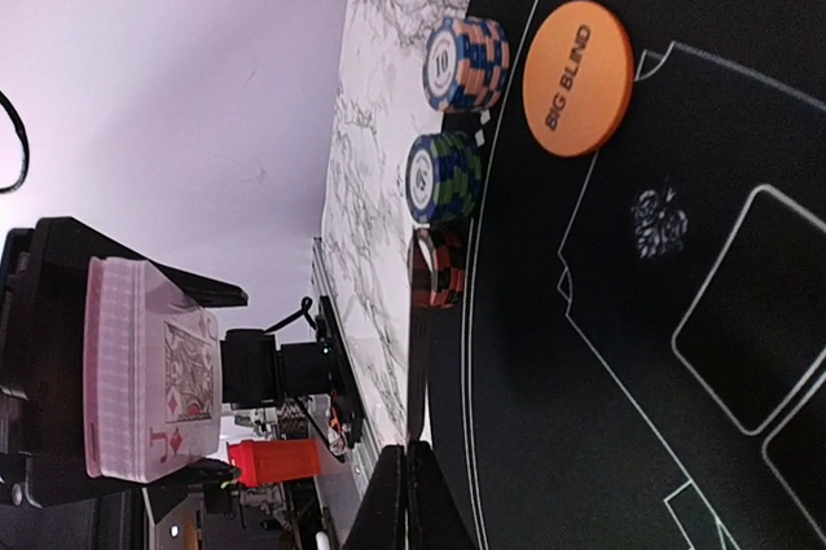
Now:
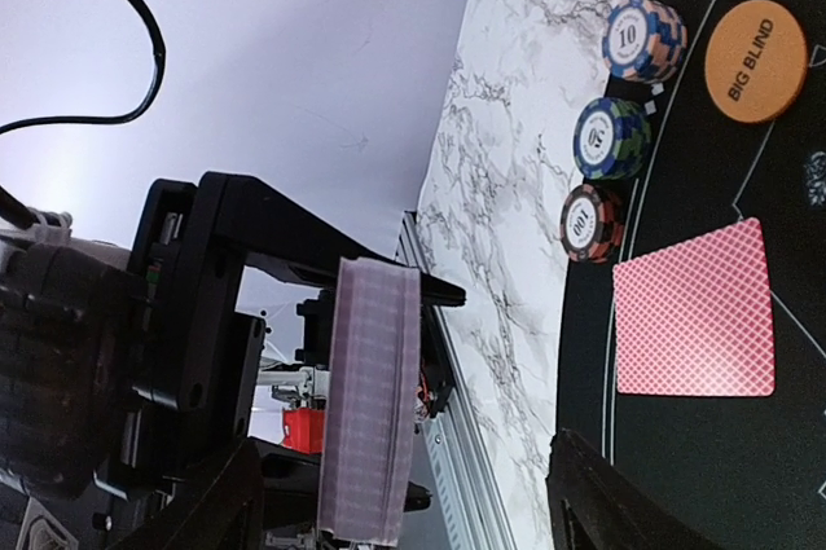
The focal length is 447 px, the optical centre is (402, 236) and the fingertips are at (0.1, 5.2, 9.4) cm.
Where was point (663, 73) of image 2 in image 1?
[484, 100]
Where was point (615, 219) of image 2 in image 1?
[452, 264]
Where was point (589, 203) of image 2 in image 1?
[426, 248]
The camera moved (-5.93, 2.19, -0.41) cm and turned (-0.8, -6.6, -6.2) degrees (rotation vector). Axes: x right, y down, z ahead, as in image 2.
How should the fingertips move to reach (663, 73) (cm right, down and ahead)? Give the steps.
Match in image 1: (484, 100)
Lens distortion: too large to triangulate
Depth by eye ≈ 16.7 cm
Right of the camera ≈ 11.7 cm
Down from the camera ≈ -7.3 cm
Offset = (right, down, depth) - fingertips = (11.7, -7.3, 16.7) - (0.1, 5.2, 9.4) = (11.6, -12.5, 7.3) cm
Between the fingers? no
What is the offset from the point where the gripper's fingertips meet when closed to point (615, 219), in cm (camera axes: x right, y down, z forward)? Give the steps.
Match in image 1: (452, 264)
Lens distortion: too large to triangulate
Depth by eye ≈ 20.0 cm
Right of the camera ≈ 10.3 cm
Down from the camera ≈ -0.8 cm
Offset = (right, down, depth) - fingertips = (10.3, -0.8, 20.0) - (0.1, 5.2, 9.4) = (10.2, -6.0, 10.6) cm
Between the fingers? no
